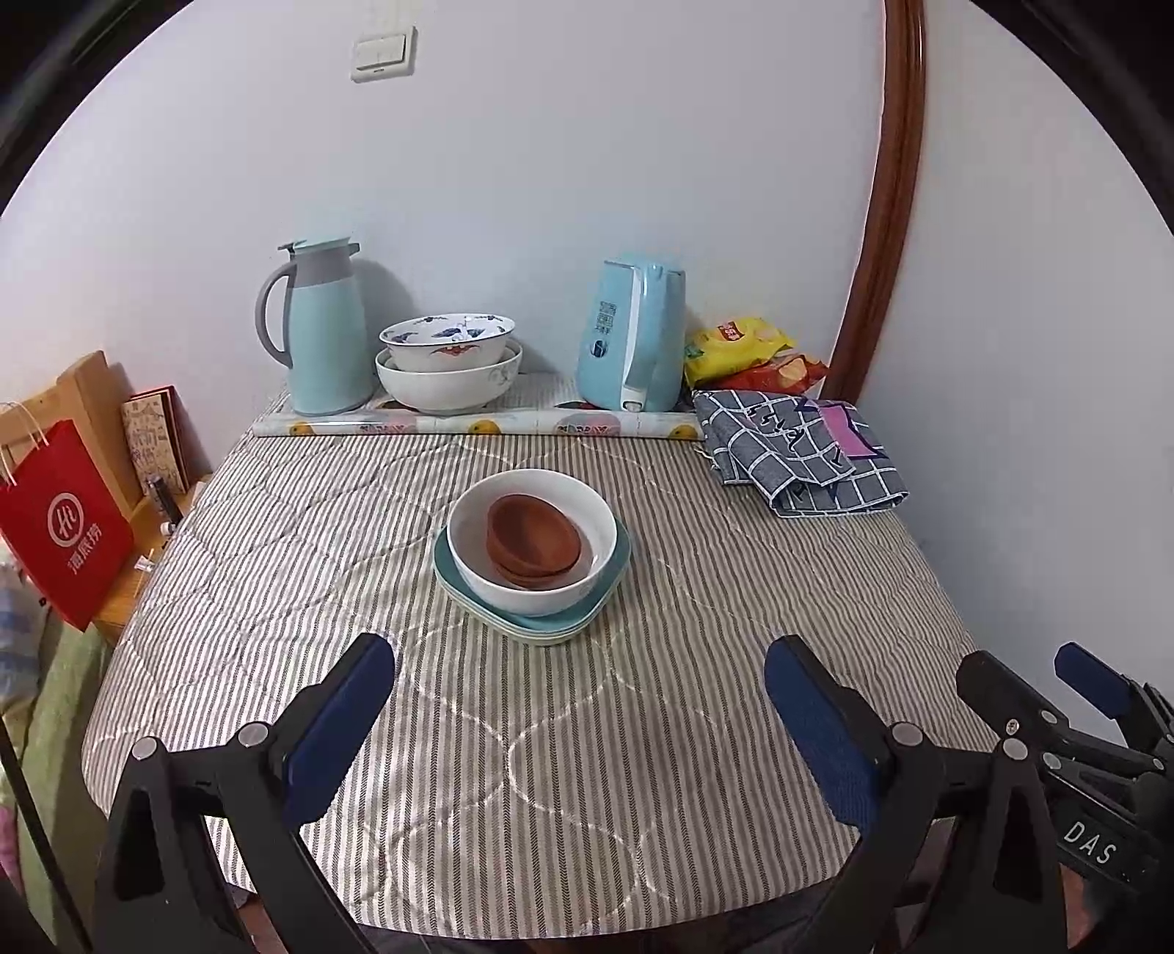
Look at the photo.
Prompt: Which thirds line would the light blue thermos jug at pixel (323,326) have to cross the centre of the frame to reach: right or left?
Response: right

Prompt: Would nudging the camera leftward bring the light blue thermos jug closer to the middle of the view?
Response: yes

